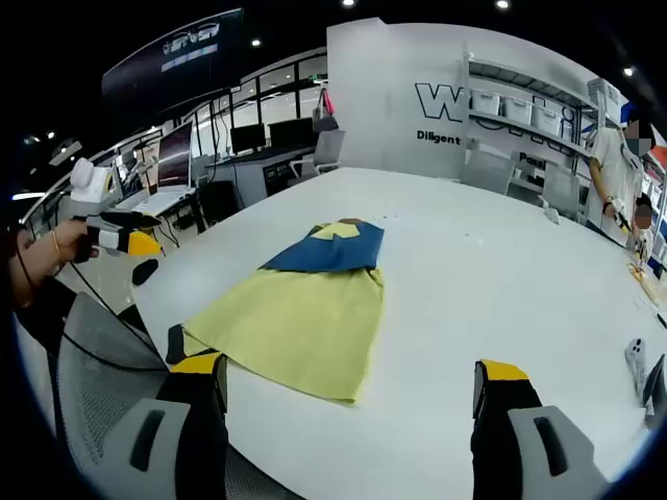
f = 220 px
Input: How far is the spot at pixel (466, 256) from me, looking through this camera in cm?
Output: 43
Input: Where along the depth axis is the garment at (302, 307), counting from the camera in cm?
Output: 33
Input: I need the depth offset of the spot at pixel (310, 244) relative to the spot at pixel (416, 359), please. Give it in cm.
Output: 21
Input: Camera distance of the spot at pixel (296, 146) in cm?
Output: 261
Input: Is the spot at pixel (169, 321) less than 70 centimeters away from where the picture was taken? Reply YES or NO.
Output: YES
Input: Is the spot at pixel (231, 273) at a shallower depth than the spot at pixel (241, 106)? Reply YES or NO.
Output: YES
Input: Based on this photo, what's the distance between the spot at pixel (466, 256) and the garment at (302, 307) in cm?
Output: 35
